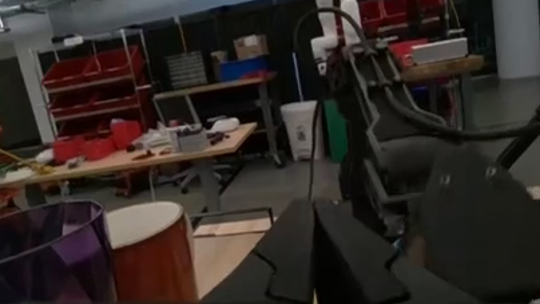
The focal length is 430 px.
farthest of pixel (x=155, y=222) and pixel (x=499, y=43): pixel (x=499, y=43)
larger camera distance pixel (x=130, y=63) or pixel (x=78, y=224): pixel (x=130, y=63)
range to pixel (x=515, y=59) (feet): 16
